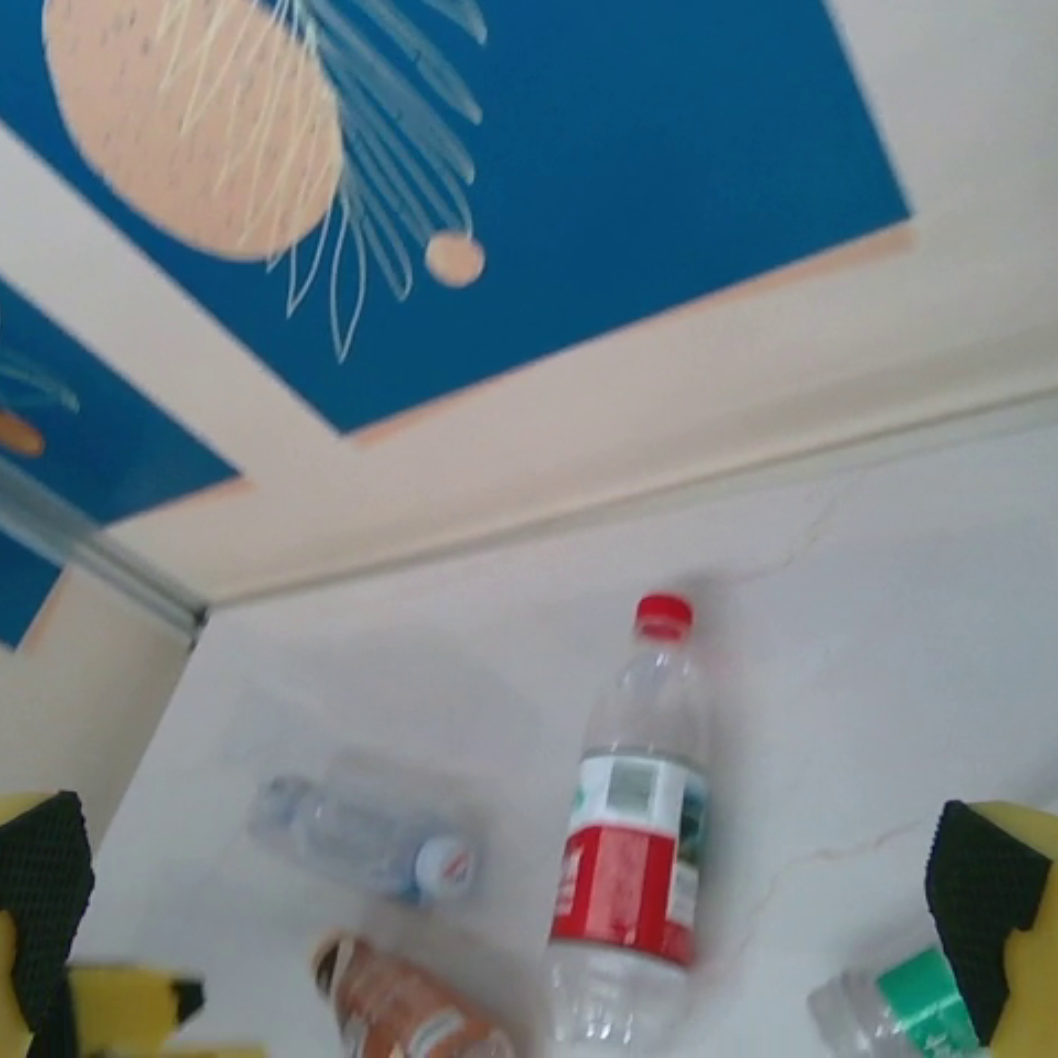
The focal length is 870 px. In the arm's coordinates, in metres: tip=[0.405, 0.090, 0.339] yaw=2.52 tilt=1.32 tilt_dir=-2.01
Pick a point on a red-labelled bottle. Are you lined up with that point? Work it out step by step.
Red-labelled bottle: pixel (633, 847)
Spot straight below the gripper: below the image
Gap right in the image ~ -0.120 m
Gap up in the image ~ 0.138 m
Image right, in the arm's axes = (cos(yaw), sin(yaw)) = (cos(2.52), sin(2.52)) = (-0.813, 0.582)
Image up, in the arm's axes = (-sin(yaw), cos(yaw)) = (-0.582, -0.813)
Move = gap right * image right + gap up * image up = -0.120 * (-0.813, 0.582) + 0.138 * (-0.582, -0.813) = (0.017, -0.182) m
Target = tip + move = (0.405, 0.090) + (0.017, -0.182) = (0.422, -0.092) m
Length of the move = sqrt(0.017**2 + (-0.182)**2) = 0.183 m
Lined up (within 0.02 m)? 0.183 >= 0.02, so no
